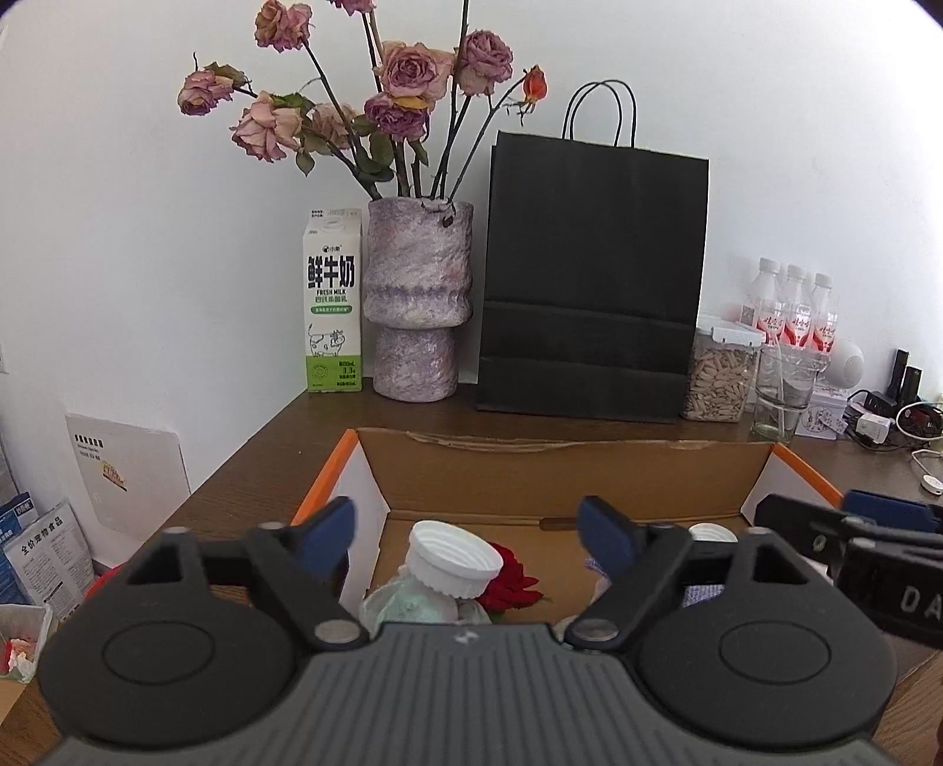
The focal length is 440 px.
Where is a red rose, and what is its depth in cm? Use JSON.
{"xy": [505, 591], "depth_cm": 18.8}
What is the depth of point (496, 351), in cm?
50.2
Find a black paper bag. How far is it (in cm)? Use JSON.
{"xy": [594, 267], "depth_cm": 46.7}
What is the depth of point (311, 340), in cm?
52.7
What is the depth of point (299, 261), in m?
0.596
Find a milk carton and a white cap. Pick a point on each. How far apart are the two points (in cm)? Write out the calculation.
Milk carton: at (332, 235), depth ~ 49.0 cm
White cap: at (449, 560), depth ~ 17.4 cm
Difference across the image ~ 30.3 cm
Depth difference = 49.0 - 17.4 = 31.6 cm
Distance = sqrt(difference across the image**2 + depth difference**2) = sqrt(30.3**2 + 31.6**2) = 43.8 cm
